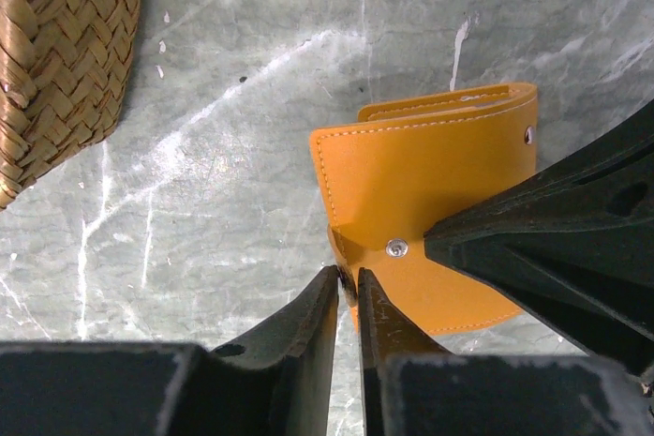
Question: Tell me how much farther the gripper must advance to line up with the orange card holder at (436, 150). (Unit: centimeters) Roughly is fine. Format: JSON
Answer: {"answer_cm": 3}

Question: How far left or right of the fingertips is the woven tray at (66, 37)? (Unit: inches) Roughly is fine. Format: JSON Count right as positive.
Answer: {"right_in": -3}

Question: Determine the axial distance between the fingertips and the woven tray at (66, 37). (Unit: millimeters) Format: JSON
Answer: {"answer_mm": 24}

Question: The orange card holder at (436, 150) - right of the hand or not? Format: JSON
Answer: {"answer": true}

